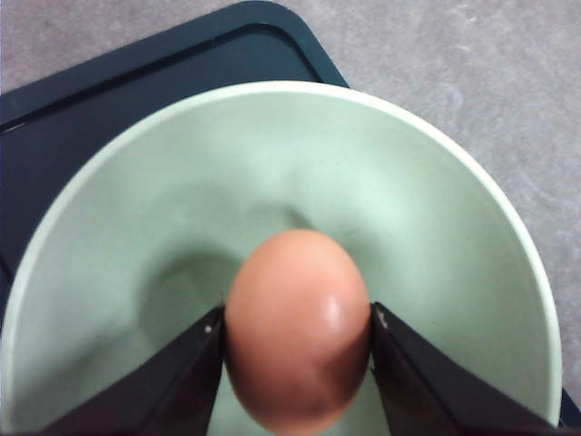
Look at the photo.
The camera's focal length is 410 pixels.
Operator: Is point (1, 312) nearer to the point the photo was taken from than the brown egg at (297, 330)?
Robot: No
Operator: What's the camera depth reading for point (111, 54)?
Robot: 17.5cm, roughly.
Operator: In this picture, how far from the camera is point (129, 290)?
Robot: 13.4cm from the camera.
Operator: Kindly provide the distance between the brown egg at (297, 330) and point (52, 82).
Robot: About 14.4cm apart.
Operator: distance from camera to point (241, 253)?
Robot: Point (241, 253) sits about 15.7cm away.
